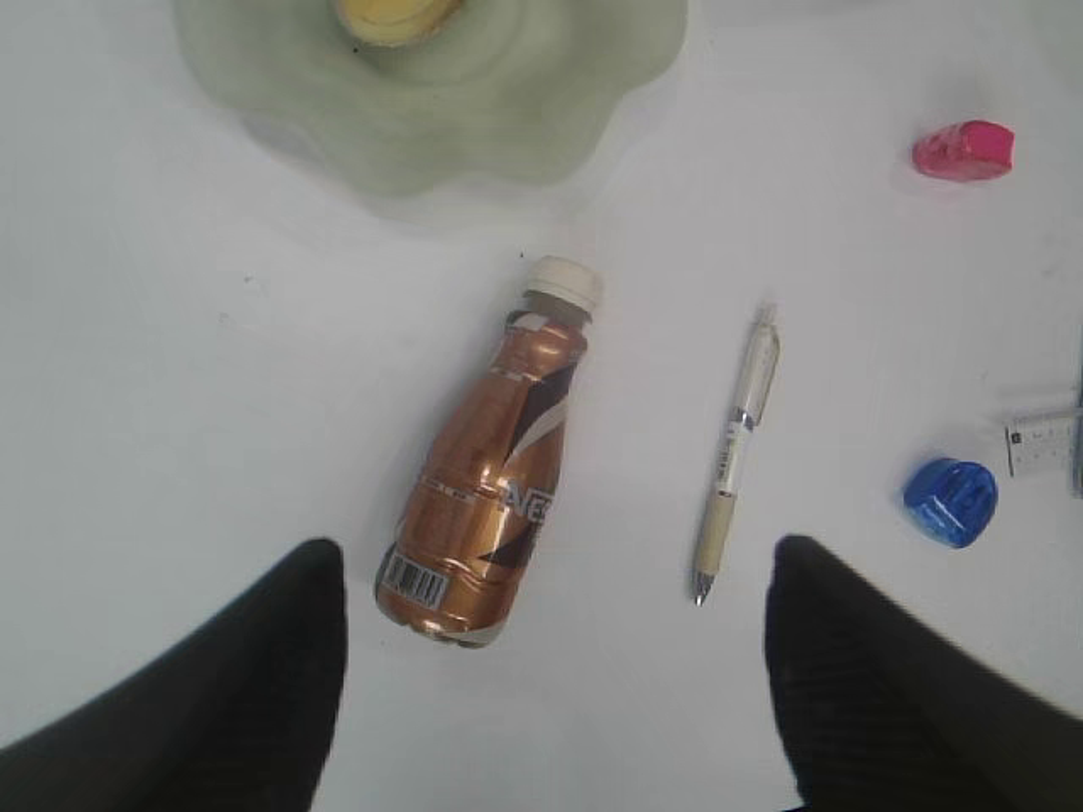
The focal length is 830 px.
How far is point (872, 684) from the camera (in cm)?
8.7
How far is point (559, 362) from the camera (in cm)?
34.8
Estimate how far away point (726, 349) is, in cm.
40.6
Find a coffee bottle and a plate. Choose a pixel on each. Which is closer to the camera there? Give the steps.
Coffee bottle: pixel (488, 466), depth: about 33.3 cm
Plate: pixel (508, 119), depth: about 38.5 cm
Compare the depths: 33.3 < 38.5
Closer: coffee bottle
